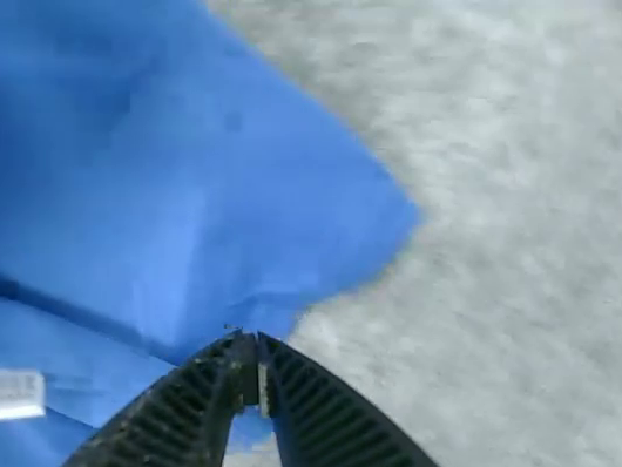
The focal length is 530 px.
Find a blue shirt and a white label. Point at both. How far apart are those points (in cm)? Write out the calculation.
Blue shirt: at (122, 198), depth ≈ 17.6 cm
White label: at (11, 392), depth ≈ 18.8 cm
Gap in the image plane ≈ 7.9 cm
Depth gap = 18.8 - 17.6 = 1.2 cm
Straight-line distance = √(gap in the image plane² + depth gap²) = √(7.9² + 1.2²) = 8.0 cm
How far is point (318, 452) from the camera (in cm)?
9.4
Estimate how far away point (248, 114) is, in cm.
17.5
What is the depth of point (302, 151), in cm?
18.1
